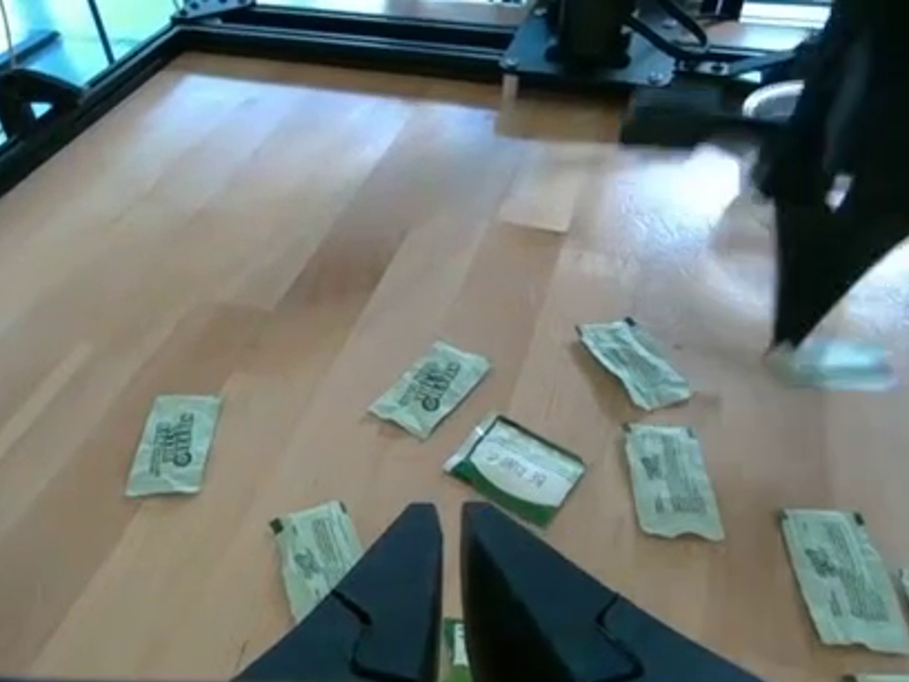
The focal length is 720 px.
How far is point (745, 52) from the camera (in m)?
0.56
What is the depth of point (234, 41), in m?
0.66
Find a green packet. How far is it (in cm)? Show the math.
Position in the image: (521, 469)
Edges: (469, 437), (565, 497)
Apparent size = √((565 - 469)² + (497 - 437)²) = 113 px
Actual size ≈ 5.1 cm
Depth = focal length × actual size / apparent size = 720 × 5.1 / 113 = 32.5 cm
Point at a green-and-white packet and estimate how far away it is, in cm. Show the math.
Position in the image: (847, 589)
Edges: (819, 512), (868, 648)
Apparent size = √((868 - 819)² + (648 - 512)²) = 145 px
Actual size ≈ 5.7 cm
Depth = focal length × actual size / apparent size = 720 × 5.7 / 145 = 28.3 cm
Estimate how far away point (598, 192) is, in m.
0.48
